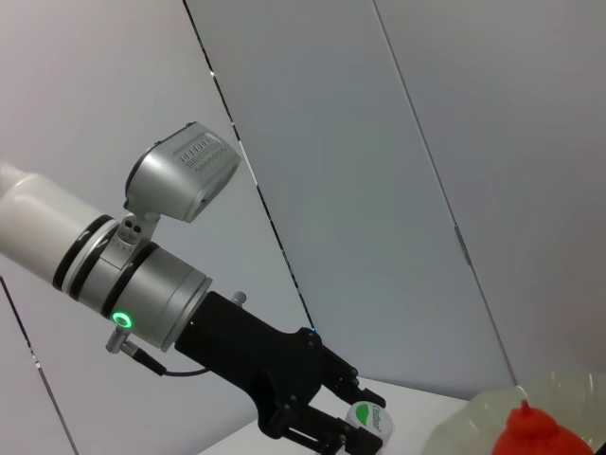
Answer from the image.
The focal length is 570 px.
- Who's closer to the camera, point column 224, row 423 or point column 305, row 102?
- Pretty sure it's point column 305, row 102.
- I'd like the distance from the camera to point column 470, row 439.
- Its depth is about 529 millimeters.
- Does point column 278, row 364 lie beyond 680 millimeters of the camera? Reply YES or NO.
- NO.
